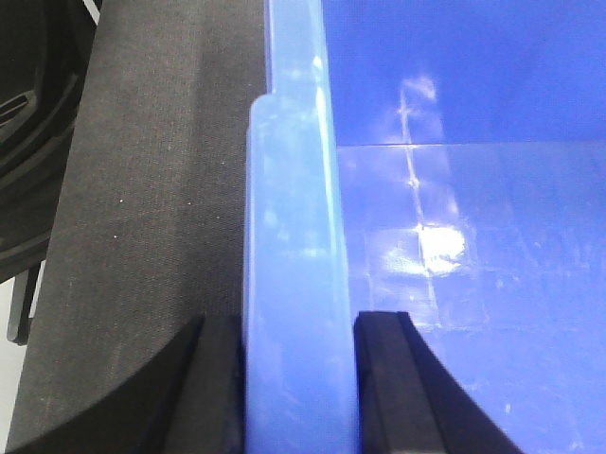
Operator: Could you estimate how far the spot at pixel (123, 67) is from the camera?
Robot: 0.419 m.
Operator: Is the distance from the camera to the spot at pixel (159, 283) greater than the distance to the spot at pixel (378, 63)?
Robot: Yep.
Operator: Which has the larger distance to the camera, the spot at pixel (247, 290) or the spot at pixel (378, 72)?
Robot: The spot at pixel (378, 72).
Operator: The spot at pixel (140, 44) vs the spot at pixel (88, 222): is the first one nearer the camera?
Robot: Nope.
